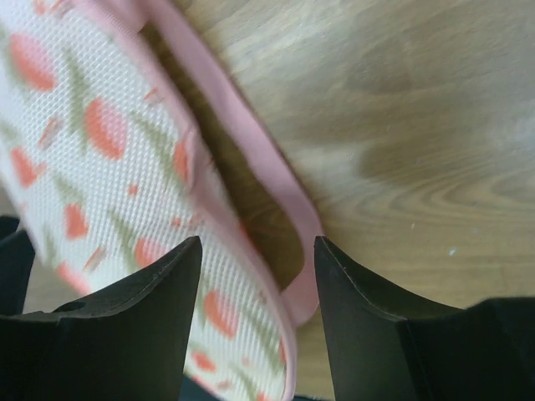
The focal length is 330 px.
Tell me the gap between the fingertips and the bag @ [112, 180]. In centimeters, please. 8.6 centimetres
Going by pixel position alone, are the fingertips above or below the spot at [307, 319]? Above
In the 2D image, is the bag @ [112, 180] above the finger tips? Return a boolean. True
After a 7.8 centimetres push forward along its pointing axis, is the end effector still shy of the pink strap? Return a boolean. True
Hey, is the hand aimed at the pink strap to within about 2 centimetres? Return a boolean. False
